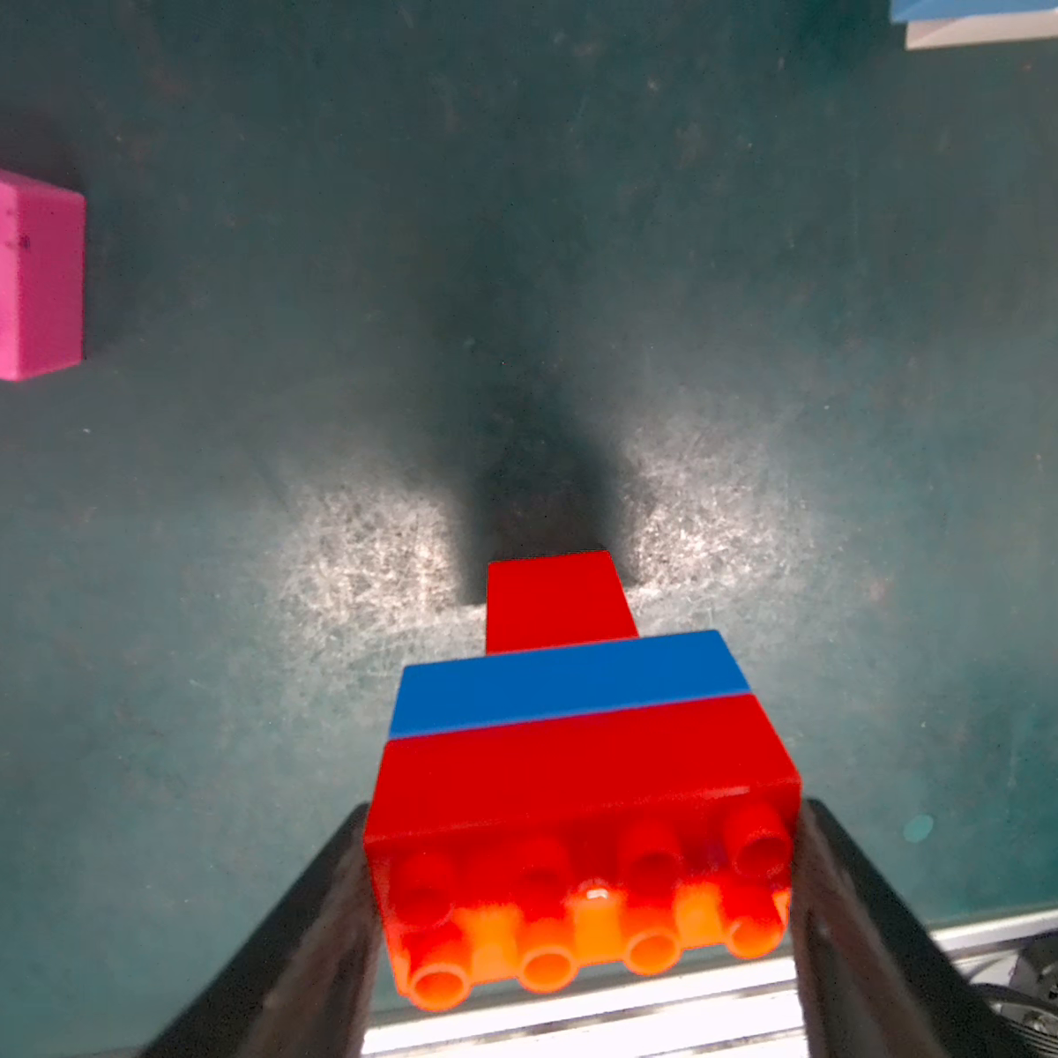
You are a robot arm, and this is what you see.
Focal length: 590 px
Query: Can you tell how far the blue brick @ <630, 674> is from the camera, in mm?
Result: about 99 mm
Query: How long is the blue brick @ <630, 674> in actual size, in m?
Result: about 0.056 m
